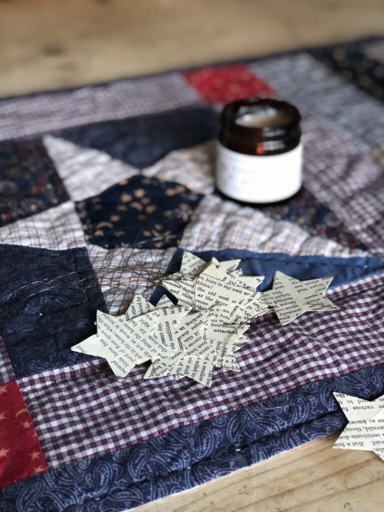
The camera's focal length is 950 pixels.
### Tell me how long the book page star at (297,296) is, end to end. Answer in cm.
About 4.3cm.

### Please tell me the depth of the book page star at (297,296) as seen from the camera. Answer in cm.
I'd say 55.1cm.

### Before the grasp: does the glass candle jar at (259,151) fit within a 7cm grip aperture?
Yes.

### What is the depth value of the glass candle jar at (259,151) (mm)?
Approximately 609mm.

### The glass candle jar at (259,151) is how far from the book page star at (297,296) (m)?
Straight line: 0.109m.

